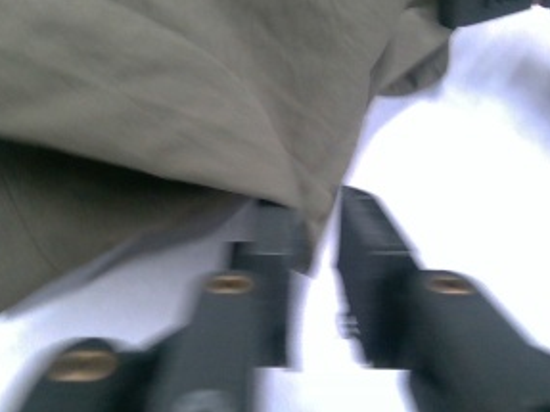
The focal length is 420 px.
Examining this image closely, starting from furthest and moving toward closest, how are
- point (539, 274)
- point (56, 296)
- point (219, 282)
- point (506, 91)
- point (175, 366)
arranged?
point (506, 91) > point (539, 274) > point (56, 296) > point (219, 282) > point (175, 366)

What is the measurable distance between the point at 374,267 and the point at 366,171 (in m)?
0.12

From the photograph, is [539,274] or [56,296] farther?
[539,274]

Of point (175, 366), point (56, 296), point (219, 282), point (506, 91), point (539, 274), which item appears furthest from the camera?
point (506, 91)

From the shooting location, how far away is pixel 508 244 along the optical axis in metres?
0.19

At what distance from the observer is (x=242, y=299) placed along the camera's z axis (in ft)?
0.22

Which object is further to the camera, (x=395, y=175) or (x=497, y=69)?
(x=497, y=69)

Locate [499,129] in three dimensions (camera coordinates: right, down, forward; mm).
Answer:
(124, -43, 232)

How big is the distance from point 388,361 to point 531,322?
0.408 feet

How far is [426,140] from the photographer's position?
0.701ft

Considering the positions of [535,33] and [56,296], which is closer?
[56,296]

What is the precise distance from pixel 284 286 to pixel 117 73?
0.08m

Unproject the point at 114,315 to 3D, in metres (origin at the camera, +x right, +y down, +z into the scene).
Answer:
(-0.058, 0.039, 0.148)

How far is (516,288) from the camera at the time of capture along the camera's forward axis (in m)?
0.18

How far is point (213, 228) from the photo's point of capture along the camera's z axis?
0.576ft

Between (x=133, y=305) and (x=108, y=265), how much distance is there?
19 mm

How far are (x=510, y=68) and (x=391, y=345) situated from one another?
259 millimetres

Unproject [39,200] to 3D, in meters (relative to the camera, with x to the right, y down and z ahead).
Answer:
(-0.079, -0.002, 0.138)

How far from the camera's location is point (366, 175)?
0.19m

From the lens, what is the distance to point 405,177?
0.20 meters

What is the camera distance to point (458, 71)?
0.25 metres

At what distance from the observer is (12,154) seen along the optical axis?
0.446 ft

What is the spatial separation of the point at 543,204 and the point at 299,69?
0.14m
